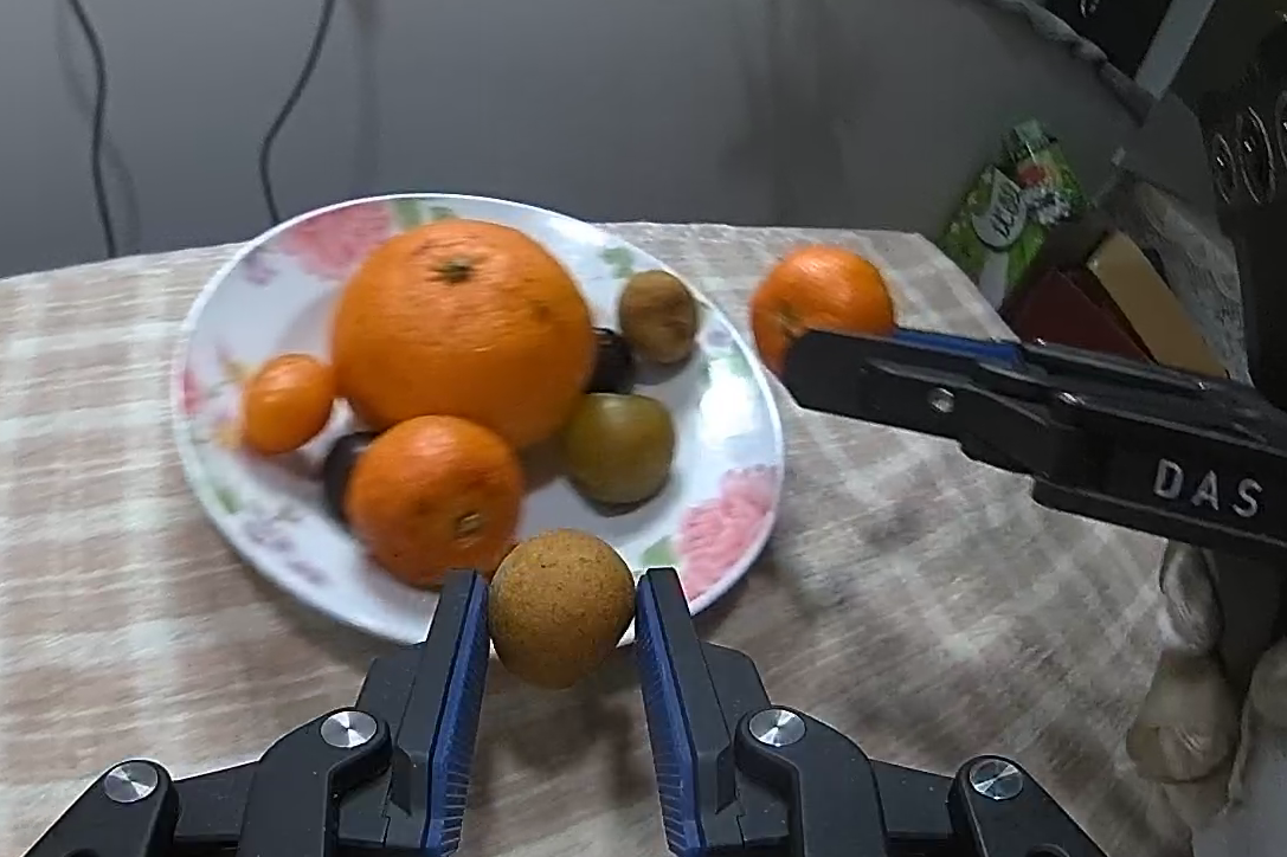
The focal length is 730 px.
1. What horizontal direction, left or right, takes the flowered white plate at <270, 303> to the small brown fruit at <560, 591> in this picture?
right
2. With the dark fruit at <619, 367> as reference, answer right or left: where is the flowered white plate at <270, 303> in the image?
left
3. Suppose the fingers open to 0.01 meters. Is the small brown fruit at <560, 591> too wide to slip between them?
yes
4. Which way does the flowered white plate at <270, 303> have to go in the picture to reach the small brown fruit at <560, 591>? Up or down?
down
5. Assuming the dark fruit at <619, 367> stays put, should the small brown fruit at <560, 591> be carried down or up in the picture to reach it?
up
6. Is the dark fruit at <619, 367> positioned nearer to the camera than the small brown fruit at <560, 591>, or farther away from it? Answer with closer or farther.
farther
